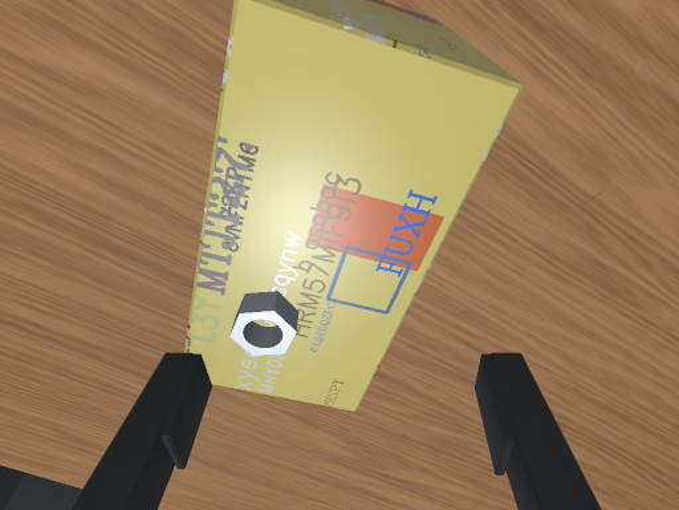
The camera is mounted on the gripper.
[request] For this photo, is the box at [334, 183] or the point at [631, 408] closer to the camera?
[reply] the box at [334, 183]
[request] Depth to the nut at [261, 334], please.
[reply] 102 mm
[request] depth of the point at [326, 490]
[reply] 301 mm
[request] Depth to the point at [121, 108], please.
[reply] 156 mm
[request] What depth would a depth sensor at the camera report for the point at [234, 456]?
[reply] 278 mm
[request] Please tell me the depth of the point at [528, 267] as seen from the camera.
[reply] 194 mm
